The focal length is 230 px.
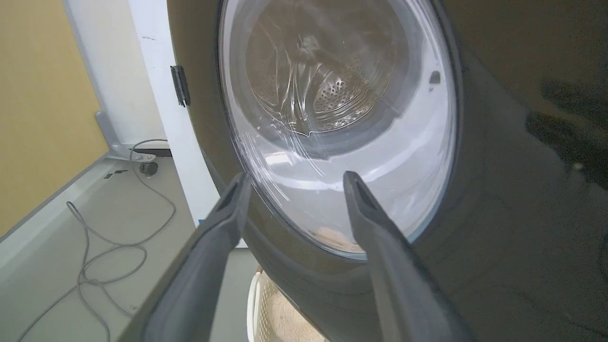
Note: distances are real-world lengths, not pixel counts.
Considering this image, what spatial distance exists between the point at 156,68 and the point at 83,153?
762 millimetres

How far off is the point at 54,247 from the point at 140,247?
10.89 inches

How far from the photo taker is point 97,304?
0.531 metres

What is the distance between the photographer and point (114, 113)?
94.8cm

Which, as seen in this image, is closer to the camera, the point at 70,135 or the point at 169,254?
the point at 169,254

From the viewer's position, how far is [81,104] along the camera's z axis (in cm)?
82.0

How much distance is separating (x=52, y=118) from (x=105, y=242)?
45.3cm

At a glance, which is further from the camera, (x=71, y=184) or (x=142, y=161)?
(x=142, y=161)

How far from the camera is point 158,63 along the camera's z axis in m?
0.367

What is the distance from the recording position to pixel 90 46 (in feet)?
2.623

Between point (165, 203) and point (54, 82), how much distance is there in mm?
535

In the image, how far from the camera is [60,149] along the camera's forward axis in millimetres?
753

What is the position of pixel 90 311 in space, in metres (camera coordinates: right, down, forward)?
(-0.499, 0.346, 0.516)

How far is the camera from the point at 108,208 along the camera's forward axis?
80.1cm

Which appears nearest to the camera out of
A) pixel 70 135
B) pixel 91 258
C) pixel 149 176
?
pixel 91 258

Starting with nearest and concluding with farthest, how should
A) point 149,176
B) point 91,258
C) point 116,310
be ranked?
point 116,310 → point 91,258 → point 149,176

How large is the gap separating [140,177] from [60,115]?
338mm

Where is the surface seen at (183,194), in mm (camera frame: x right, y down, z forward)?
(-438, 110, 857)

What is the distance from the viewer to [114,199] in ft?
2.765

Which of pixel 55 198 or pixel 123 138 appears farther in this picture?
pixel 123 138

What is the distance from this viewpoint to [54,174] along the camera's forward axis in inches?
29.16

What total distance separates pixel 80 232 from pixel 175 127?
623mm

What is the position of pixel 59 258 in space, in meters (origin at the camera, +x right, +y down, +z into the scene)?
(-0.703, 0.269, 0.633)
